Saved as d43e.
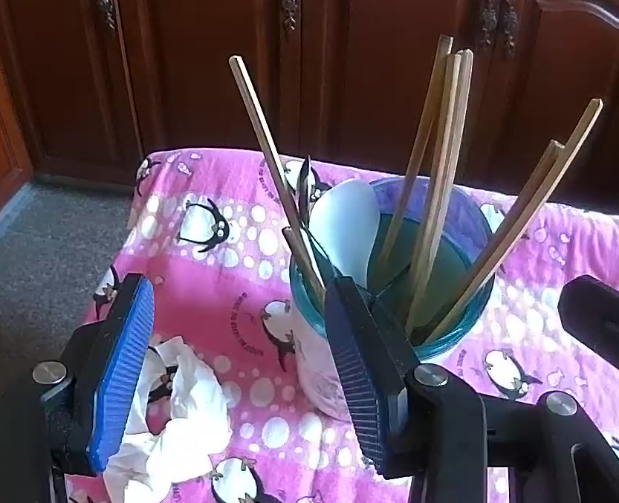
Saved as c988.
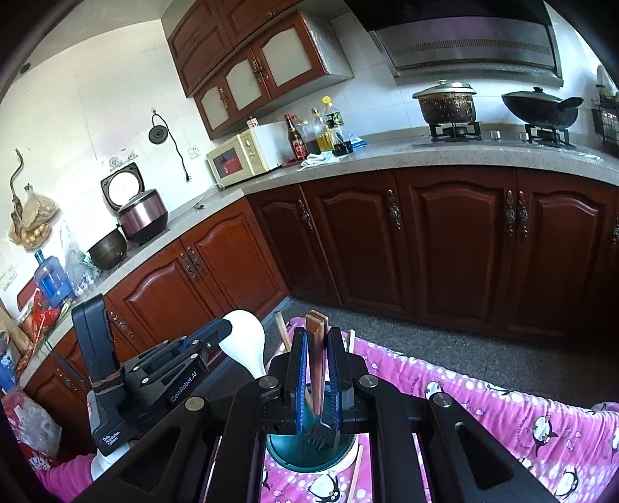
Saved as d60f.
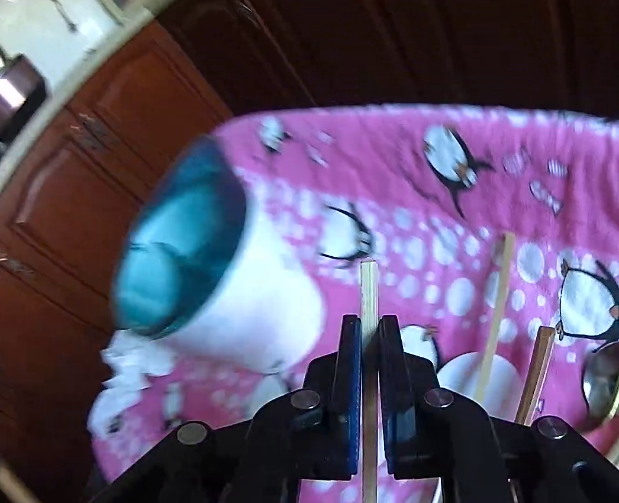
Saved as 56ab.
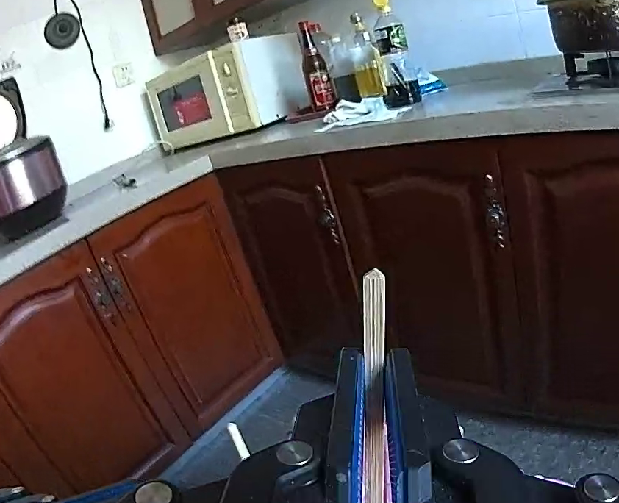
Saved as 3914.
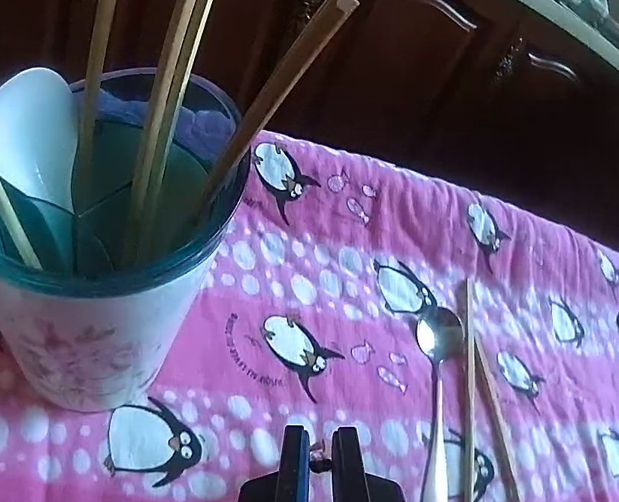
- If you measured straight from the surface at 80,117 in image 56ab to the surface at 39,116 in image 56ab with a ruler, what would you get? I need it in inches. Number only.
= 6.3
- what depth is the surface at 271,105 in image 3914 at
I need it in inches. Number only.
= 6.7
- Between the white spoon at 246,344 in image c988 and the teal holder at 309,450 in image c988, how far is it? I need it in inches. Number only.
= 6.2
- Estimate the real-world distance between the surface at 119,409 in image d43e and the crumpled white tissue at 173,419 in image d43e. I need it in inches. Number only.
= 8.3
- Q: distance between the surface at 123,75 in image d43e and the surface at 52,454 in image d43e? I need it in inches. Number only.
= 41.1
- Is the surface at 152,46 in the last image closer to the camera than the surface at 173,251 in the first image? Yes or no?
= no
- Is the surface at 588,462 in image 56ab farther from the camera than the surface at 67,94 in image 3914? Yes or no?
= yes
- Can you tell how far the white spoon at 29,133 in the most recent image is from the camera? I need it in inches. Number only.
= 7.0
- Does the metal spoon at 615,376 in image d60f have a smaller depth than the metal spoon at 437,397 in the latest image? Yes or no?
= yes
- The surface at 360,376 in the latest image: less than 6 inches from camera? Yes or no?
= no
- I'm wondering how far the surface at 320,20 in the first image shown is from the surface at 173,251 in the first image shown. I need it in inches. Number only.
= 24.8
